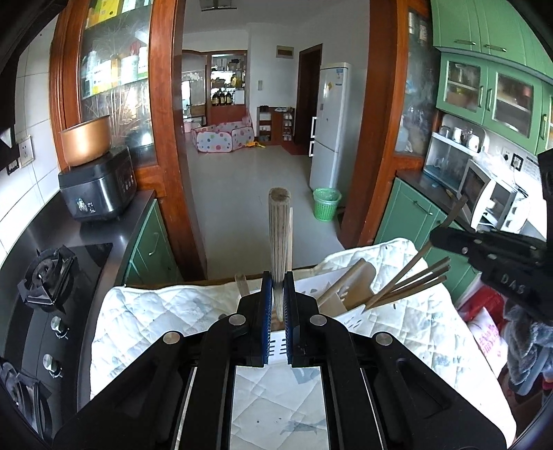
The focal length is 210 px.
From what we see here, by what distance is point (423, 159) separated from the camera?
1195 mm

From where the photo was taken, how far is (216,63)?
345.0 centimetres

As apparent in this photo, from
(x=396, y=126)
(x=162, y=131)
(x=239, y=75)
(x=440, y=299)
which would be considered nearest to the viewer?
(x=440, y=299)

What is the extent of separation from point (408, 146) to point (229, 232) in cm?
158.1

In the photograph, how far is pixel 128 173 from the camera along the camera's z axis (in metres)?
0.65

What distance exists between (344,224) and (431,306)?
131.0 centimetres

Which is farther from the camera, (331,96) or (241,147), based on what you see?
(241,147)

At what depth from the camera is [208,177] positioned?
2774 mm

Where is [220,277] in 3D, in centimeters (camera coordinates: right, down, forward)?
(-41.1, 37.7, 143.4)

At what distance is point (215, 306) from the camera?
0.38 meters

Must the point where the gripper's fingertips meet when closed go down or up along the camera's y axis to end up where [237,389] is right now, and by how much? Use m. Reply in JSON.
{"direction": "down", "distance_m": 0.219}

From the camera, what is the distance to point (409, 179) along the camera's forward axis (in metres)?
1.09

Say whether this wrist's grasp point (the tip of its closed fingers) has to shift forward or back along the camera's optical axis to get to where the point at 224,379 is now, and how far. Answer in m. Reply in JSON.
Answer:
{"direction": "back", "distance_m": 0.080}

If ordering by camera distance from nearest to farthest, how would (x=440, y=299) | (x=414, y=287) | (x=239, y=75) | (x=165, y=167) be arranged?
(x=414, y=287)
(x=440, y=299)
(x=165, y=167)
(x=239, y=75)

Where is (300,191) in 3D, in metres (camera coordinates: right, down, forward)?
(0.259, -0.386, 2.510)

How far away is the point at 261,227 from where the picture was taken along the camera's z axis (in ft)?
6.29

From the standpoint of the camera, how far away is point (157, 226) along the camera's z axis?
0.81m

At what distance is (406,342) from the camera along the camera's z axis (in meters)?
0.31

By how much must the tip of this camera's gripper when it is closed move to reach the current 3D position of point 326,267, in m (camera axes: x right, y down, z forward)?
(0.106, 0.061, 0.327)

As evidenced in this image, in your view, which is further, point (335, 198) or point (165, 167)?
point (335, 198)

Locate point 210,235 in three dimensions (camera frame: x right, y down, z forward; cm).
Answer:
(-59.6, 10.5, 179.4)

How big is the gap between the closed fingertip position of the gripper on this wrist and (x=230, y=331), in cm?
6.1

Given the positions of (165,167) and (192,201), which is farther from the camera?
(192,201)

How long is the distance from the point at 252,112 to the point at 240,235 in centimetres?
305.8

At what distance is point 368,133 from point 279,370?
1341 mm

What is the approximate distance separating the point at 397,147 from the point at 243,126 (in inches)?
130.31

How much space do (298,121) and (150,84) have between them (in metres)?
3.75
